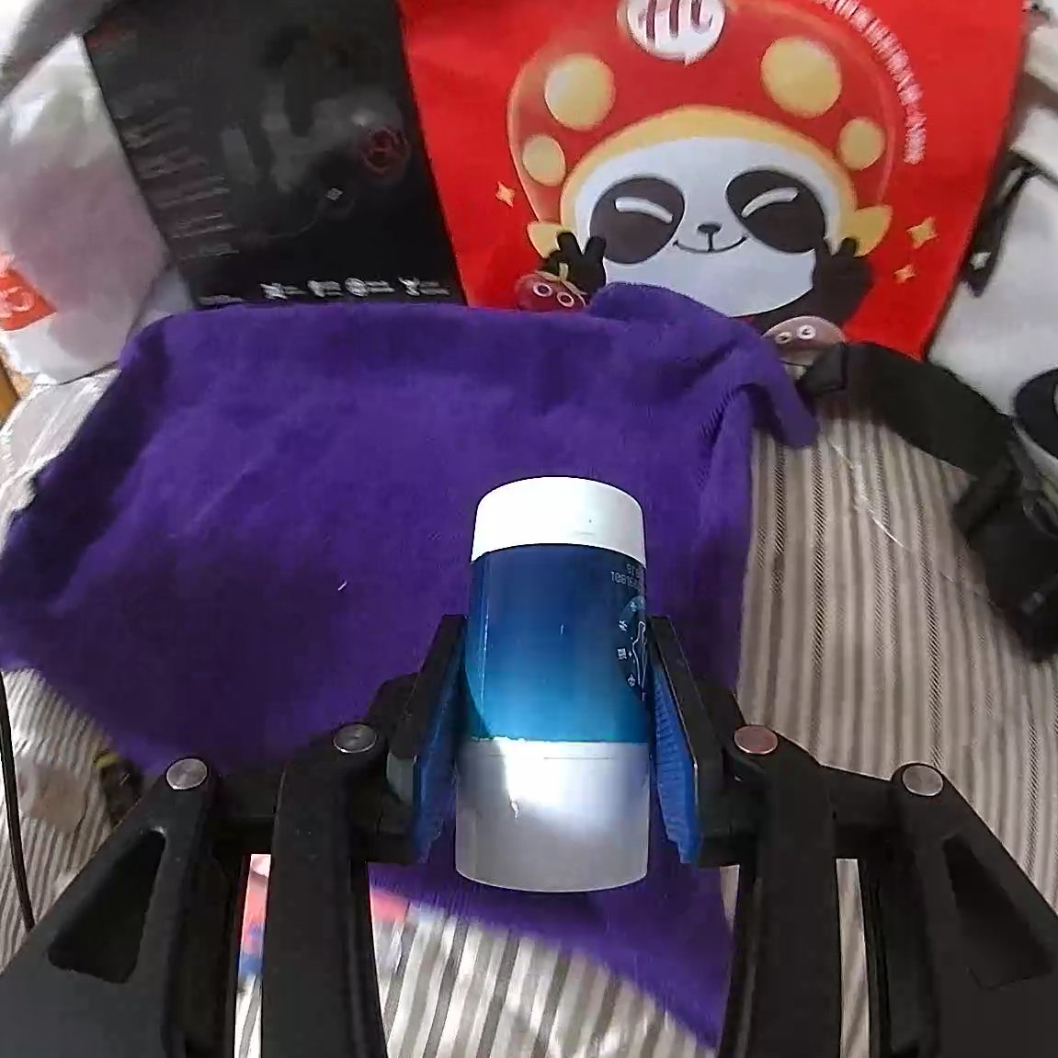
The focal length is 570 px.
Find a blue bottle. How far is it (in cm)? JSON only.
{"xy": [553, 653], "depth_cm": 9.5}
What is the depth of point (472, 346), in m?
0.23
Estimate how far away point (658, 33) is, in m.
0.14
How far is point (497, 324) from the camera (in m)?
0.23
